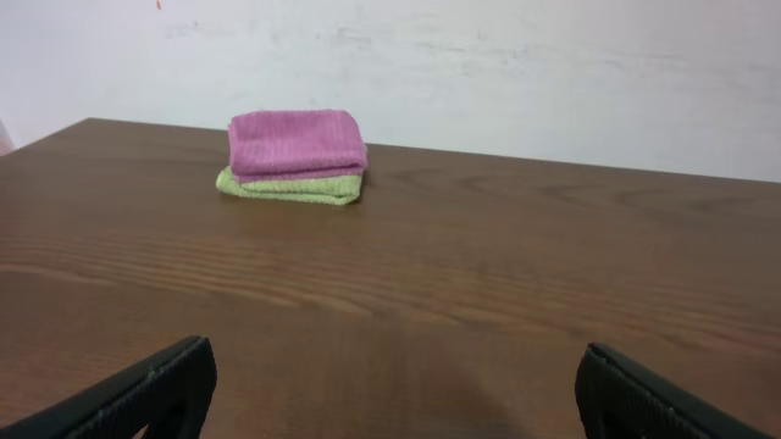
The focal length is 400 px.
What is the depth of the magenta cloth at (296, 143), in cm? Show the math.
True size ~ 15.1 cm
Edges: (231, 148), (361, 140)
Size in the image = sqrt((361 - 231)**2 + (148 - 140)**2) = 130 px
Distance = focal length * true size / size in the image = 400 * 15.1 / 130 = 46.5 cm
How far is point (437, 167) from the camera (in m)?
0.564
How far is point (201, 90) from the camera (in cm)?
63.7
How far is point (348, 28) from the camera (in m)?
0.574
